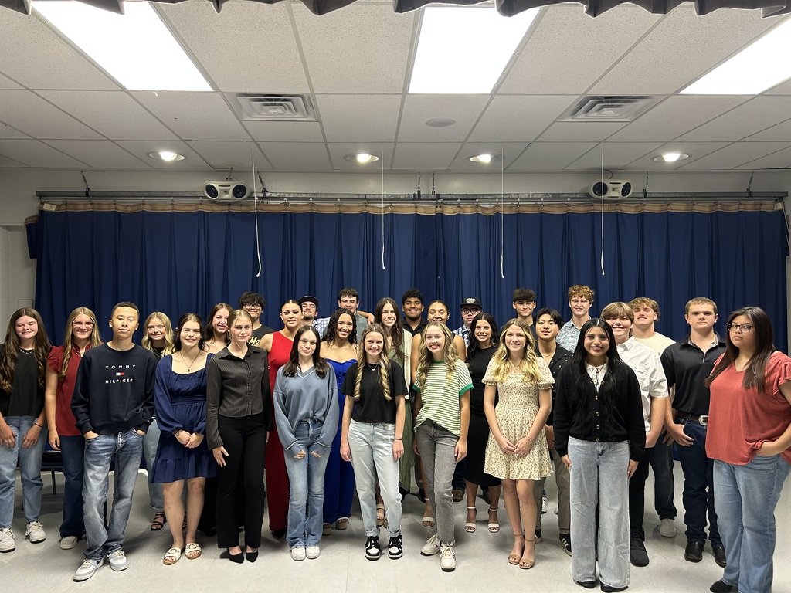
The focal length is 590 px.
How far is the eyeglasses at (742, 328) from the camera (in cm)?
341.1
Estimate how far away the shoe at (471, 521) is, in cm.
452.0
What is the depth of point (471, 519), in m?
4.477
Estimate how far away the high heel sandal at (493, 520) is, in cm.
463.0
